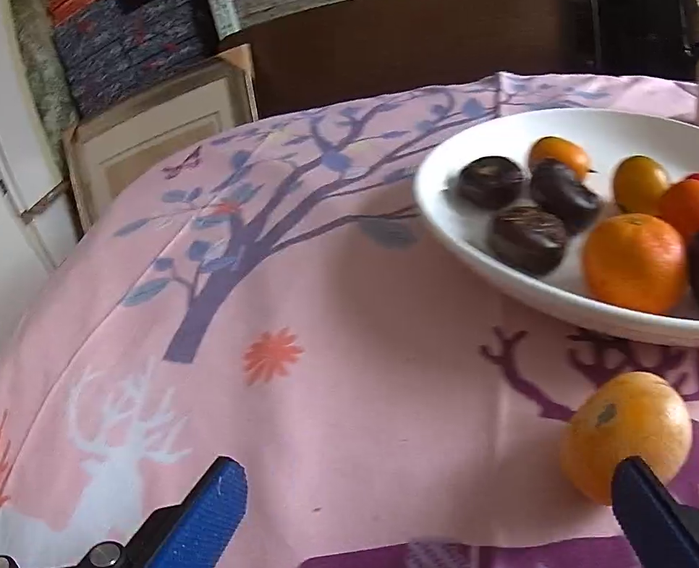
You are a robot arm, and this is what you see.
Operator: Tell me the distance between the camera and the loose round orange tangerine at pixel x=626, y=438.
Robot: Approximately 10.0 centimetres
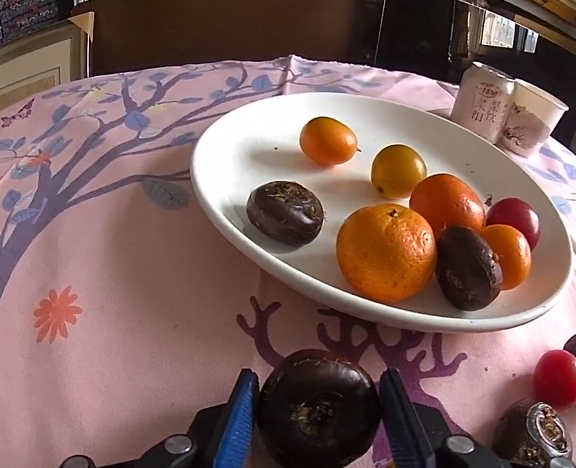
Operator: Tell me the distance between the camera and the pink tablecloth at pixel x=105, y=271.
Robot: Approximately 17.4 centimetres
